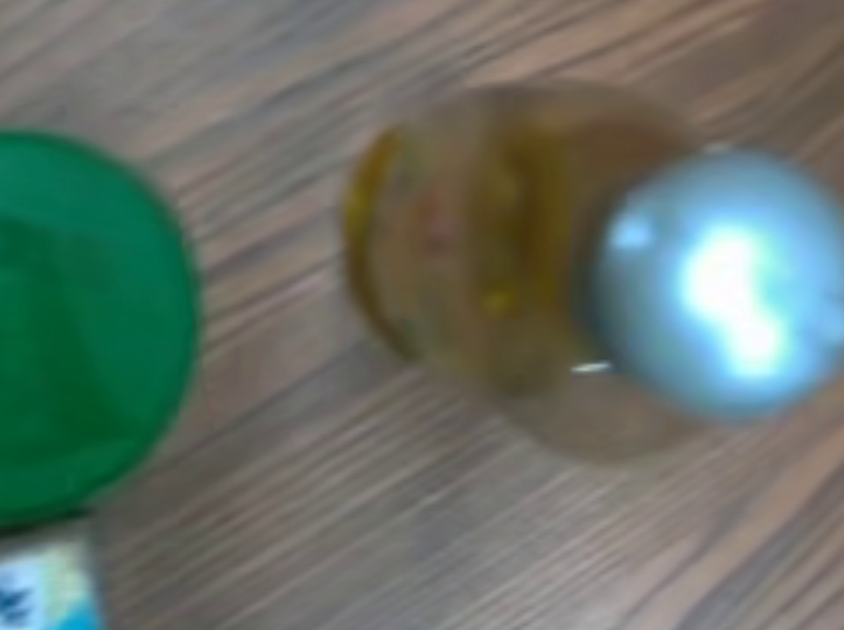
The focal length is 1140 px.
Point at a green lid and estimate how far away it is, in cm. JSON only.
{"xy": [1, 292], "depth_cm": 18.9}
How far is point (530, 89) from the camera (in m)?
0.295
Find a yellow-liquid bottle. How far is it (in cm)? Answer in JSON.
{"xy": [600, 267], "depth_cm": 13.2}
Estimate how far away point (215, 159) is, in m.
0.278
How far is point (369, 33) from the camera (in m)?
0.287
